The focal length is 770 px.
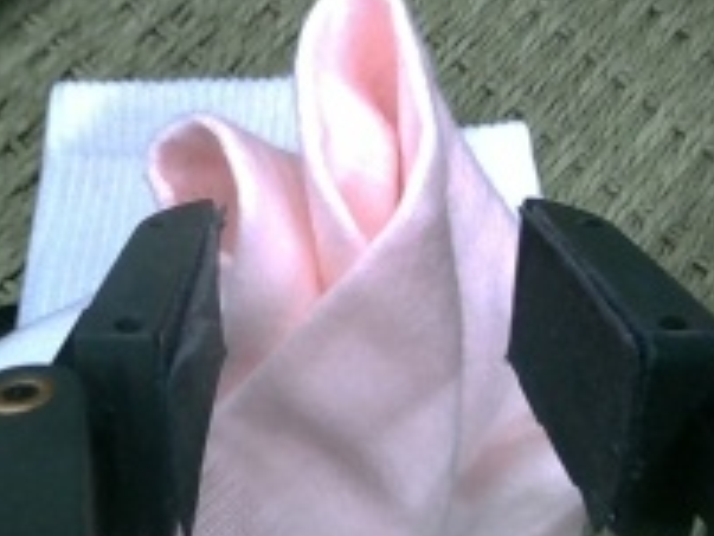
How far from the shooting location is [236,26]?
19.8 cm

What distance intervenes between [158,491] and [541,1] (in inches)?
7.19

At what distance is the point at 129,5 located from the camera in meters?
0.195

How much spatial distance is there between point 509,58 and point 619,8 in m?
0.037

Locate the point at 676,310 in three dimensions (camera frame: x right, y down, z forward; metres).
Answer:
(0.031, 0.004, 0.078)

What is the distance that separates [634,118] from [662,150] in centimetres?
1.1

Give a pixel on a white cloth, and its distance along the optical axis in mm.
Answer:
[94,168], 172 mm

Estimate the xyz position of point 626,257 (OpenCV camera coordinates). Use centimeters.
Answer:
(3.0, -0.1, 8.9)

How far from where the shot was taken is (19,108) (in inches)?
7.23

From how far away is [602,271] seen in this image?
0.280ft

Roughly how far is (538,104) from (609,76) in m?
0.022

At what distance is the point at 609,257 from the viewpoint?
8.9cm

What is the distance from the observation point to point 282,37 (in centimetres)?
19.9

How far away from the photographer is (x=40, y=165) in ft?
0.593

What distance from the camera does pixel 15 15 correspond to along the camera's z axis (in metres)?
0.190

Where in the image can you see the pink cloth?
(378, 374)
